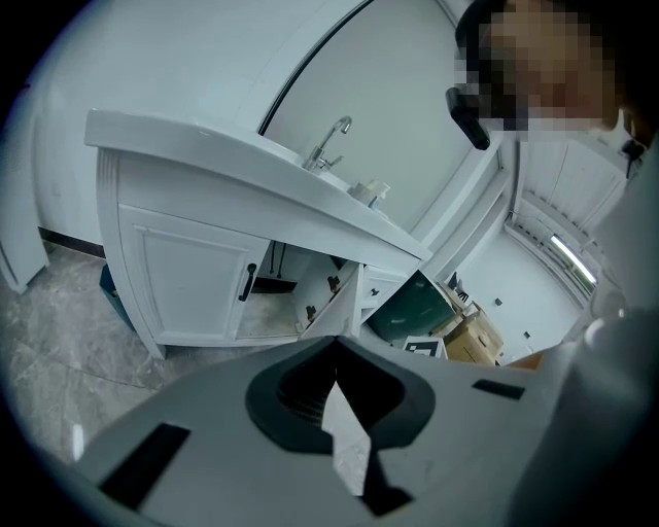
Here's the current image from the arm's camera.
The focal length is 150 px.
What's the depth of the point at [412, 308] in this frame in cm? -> 92.4 cm
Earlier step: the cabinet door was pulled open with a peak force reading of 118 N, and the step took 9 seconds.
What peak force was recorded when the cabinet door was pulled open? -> 118 N
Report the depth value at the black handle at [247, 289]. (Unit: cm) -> 32.3 cm
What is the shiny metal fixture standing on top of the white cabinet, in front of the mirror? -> A faucet
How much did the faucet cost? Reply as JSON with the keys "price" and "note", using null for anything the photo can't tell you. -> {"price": null, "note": "The photo can't show what the faucet cost."}
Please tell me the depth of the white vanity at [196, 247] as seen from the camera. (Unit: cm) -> 23.1 cm
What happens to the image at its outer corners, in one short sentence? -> The corners fade to black, as with a fisheye lens.
